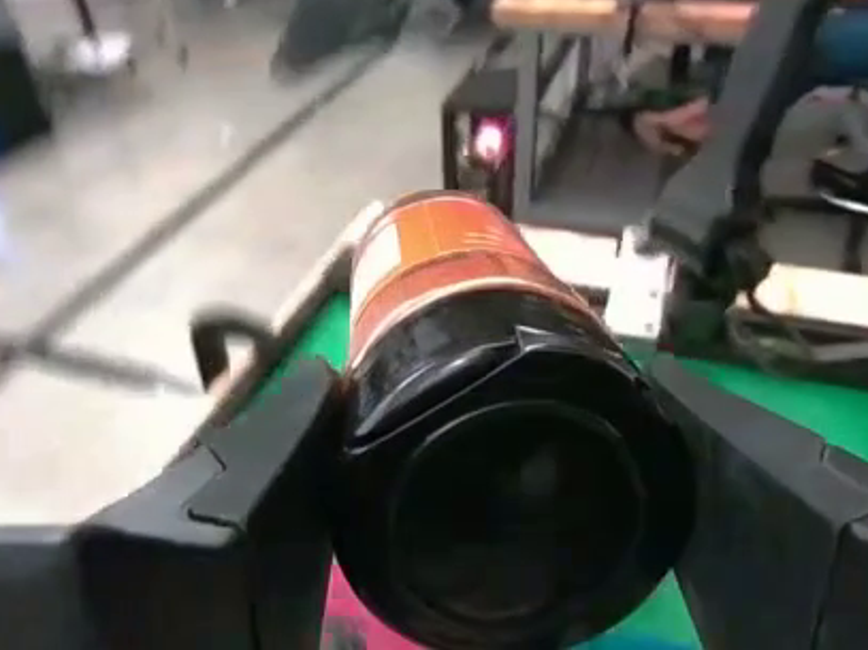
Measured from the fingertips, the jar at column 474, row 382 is 30 mm away.
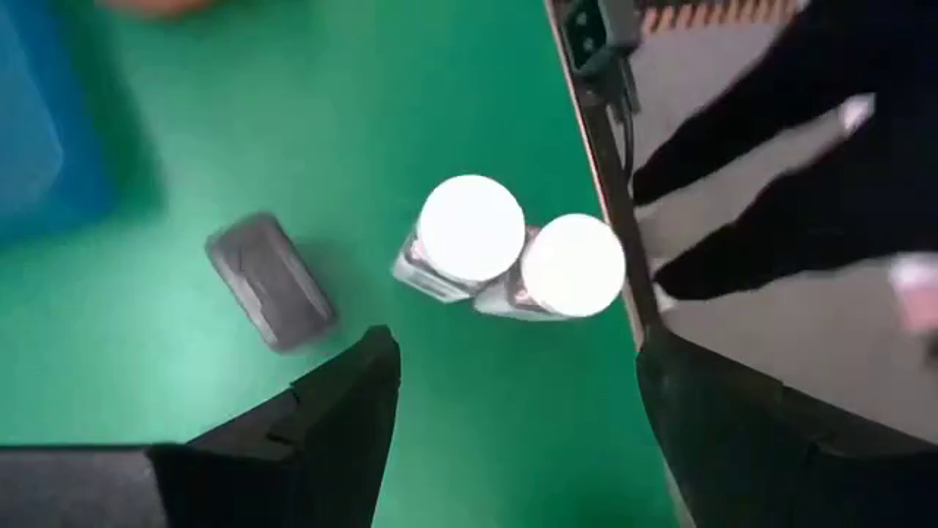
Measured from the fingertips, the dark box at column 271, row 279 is 130 mm away.
